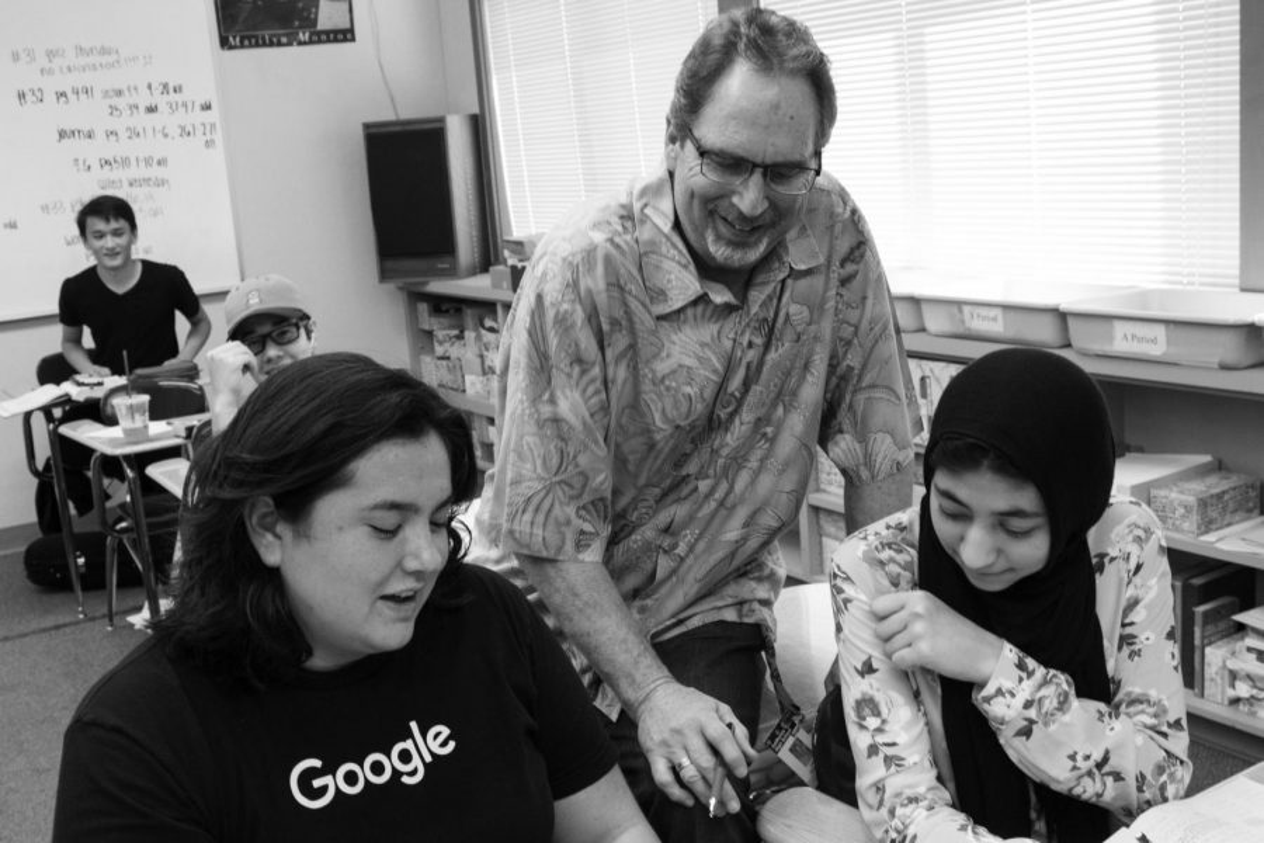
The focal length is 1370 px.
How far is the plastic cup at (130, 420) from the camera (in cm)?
407.0
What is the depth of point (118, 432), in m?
4.160
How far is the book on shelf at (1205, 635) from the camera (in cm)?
314.5
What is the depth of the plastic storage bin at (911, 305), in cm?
358.8
